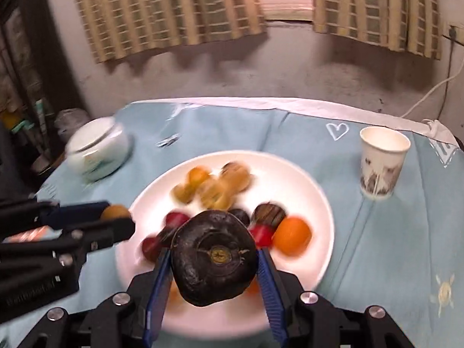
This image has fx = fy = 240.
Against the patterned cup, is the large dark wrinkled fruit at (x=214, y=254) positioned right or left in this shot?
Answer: left
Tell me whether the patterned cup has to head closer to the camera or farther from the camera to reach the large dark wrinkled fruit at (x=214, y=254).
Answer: closer
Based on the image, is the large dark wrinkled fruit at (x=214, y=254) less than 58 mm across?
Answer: Yep
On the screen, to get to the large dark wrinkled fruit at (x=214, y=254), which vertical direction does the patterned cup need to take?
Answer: down
